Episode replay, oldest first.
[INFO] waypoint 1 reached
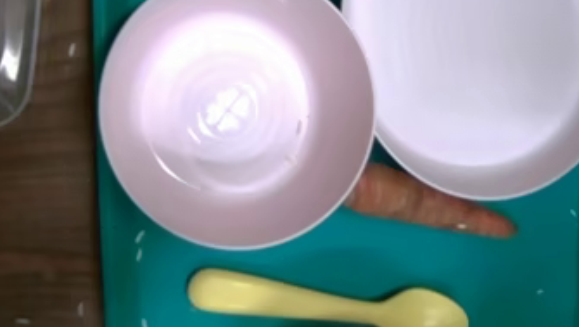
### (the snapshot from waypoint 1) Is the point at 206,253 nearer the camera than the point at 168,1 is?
No.

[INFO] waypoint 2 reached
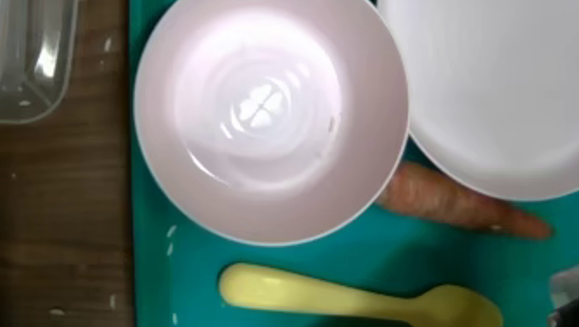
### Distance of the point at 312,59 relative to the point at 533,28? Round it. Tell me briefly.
Around 13cm, point to point.

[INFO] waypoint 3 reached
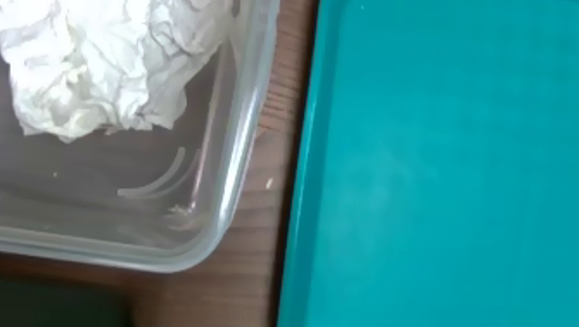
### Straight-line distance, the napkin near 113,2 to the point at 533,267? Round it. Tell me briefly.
It comes to 25cm.

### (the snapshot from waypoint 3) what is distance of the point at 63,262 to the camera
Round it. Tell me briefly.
27cm from the camera.

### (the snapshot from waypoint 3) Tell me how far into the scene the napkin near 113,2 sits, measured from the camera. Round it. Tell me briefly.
Maybe 24cm.

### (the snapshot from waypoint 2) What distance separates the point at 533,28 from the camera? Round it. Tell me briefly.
The point at 533,28 sits about 31cm away.

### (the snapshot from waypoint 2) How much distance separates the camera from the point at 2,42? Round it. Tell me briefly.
Roughly 16cm from the viewpoint.

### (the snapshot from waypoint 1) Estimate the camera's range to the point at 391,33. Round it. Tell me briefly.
Maybe 30cm.

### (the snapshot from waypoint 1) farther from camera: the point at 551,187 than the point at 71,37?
Yes.

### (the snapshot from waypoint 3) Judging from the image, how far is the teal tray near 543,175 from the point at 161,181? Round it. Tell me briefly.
It comes to 20cm.

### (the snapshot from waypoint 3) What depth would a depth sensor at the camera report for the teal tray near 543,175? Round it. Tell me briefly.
Looks like 31cm.

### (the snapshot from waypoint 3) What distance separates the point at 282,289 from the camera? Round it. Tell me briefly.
28cm.

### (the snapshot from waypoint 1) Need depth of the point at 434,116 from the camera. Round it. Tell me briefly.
Somewhere near 31cm.

